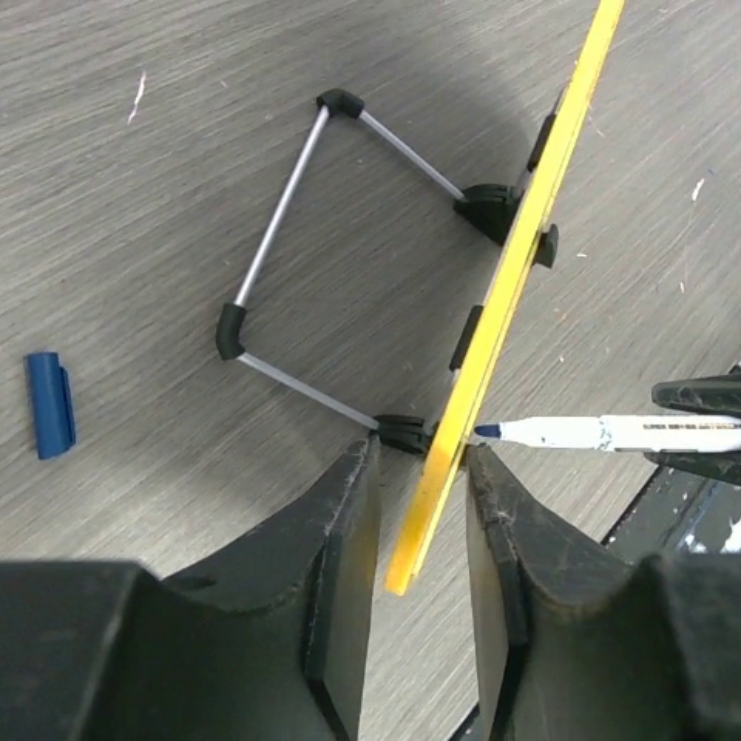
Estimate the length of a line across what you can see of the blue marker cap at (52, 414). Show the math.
Real span ≈ 4.0 cm
Edges: (44, 353), (58, 454)
Span in the image = √((58 - 44)² + (454 - 353)²) = 102 px
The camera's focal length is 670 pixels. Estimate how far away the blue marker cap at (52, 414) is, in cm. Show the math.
Depth = focal length · real span / span in the image = 670 · 4.0 / 102 = 26.3 cm
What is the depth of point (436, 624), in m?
0.384
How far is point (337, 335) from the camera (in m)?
0.349
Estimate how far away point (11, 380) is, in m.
0.261
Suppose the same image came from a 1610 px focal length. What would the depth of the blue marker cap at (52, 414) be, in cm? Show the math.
Depth = focal length · real span / span in the image = 1610 · 4.0 / 102 = 63.1 cm
